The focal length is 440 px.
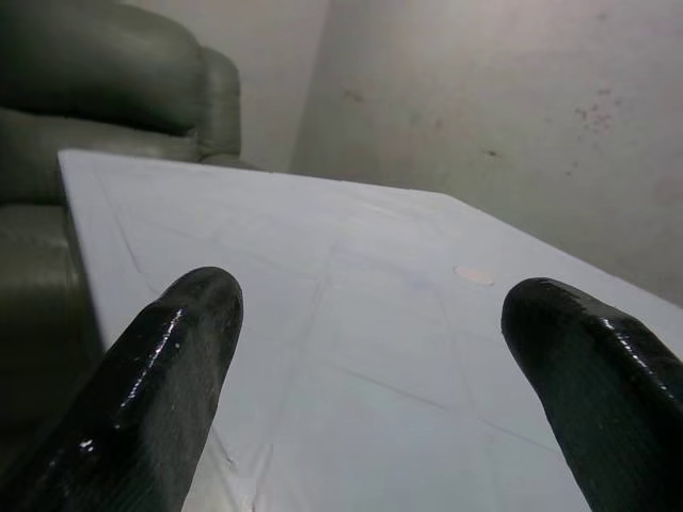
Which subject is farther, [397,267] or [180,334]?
[397,267]

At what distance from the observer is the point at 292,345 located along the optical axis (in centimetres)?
29.4

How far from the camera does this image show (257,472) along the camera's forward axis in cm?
19.3

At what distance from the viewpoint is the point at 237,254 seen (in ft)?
1.34

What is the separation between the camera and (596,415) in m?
0.07

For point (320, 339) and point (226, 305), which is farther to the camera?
point (320, 339)

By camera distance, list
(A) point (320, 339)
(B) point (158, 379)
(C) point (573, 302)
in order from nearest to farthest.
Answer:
(B) point (158, 379)
(C) point (573, 302)
(A) point (320, 339)

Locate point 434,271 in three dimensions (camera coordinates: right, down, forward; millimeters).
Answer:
(103, 21, 514)

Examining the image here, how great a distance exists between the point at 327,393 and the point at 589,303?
198 mm

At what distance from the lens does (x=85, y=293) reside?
0.31 meters

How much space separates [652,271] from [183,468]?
1.03m

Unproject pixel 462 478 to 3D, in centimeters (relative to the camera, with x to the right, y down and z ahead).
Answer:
(5.8, 11.5, 22.1)

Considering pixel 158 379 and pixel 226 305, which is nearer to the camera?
pixel 158 379

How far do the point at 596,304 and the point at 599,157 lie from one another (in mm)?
1033

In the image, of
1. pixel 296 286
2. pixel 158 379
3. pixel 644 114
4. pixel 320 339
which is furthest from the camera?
pixel 644 114

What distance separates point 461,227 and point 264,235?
0.39 metres

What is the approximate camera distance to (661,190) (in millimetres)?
868

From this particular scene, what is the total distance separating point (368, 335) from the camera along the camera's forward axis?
33.2cm

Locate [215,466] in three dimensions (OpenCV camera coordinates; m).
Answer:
(-0.058, 0.094, 0.191)

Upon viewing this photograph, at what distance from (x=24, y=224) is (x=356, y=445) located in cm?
96.1

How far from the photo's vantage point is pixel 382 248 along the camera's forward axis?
1.784 ft

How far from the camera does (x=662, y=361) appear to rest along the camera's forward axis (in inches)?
2.59

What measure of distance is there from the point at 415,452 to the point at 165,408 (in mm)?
195
